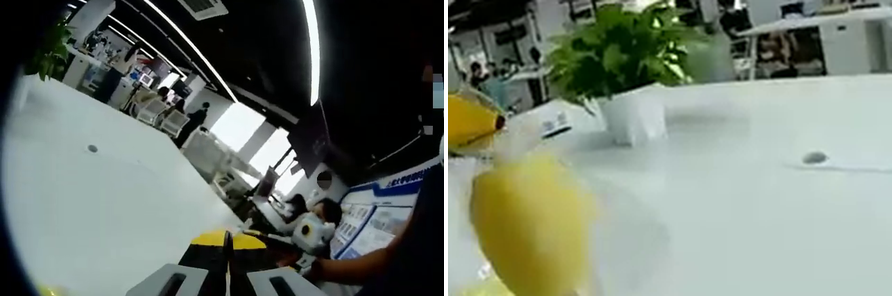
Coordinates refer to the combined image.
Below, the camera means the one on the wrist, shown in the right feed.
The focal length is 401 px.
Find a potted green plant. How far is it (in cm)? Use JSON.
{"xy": [619, 56], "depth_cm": 80.0}
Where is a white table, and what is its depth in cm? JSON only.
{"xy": [866, 274], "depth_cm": 34.5}
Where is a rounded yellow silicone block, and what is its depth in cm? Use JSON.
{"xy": [534, 226], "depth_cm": 15.8}
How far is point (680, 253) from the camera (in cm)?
46.8
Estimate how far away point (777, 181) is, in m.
0.58
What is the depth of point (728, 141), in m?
0.80
